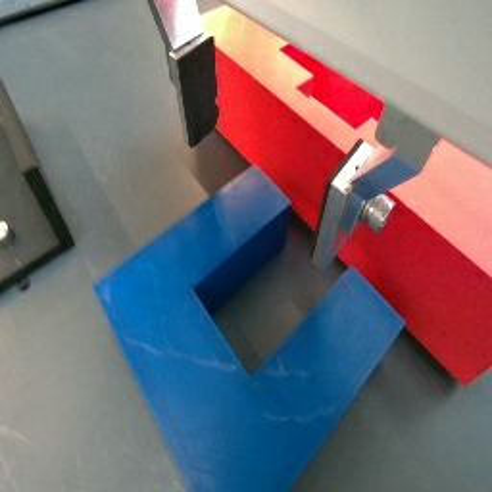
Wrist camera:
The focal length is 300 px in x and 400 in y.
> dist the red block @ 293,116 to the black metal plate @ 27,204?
17.0 cm
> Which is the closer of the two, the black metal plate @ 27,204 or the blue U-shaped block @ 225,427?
The blue U-shaped block
